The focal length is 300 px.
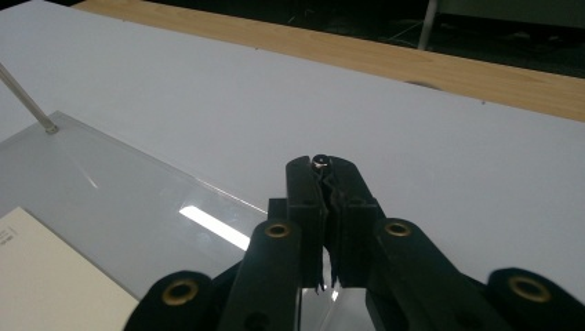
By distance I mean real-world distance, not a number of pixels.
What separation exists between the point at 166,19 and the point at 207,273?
1.279 feet

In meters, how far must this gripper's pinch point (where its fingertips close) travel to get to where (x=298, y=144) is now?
0.089

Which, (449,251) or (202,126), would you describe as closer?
(449,251)

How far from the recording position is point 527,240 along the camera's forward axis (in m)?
0.144

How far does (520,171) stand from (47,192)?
11.13 inches

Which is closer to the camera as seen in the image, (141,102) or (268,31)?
(141,102)

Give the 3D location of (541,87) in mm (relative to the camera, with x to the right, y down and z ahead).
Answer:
(217, -68, 259)

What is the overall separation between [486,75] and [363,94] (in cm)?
13.6

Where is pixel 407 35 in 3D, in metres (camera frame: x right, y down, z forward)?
(0.631, -0.710, 1.627)

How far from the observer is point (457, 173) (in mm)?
175

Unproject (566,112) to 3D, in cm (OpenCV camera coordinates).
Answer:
(21.4, -4.1, 23.3)

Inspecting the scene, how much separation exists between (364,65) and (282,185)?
0.607 feet

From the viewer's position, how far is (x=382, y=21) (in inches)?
64.95

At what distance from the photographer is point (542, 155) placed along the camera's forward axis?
0.593 feet

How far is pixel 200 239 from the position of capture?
0.154m

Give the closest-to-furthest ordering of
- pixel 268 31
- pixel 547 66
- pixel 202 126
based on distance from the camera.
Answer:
pixel 202 126
pixel 268 31
pixel 547 66

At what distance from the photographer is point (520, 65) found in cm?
142.5

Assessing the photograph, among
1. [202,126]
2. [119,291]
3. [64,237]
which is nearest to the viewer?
[119,291]

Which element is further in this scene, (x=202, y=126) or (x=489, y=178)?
(x=202, y=126)

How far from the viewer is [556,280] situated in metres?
0.130

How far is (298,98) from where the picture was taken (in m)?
0.234

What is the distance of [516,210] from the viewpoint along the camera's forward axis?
6.12 inches

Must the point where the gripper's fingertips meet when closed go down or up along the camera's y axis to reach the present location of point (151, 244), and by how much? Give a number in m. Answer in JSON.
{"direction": "down", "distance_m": 0.034}

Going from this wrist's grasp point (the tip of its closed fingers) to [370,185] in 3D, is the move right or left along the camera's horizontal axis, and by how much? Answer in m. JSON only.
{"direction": "right", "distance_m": 0.036}

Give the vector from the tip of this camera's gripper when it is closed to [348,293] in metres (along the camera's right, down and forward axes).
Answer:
(0.014, 0.045, 0.007)

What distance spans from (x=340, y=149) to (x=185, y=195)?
3.89 inches
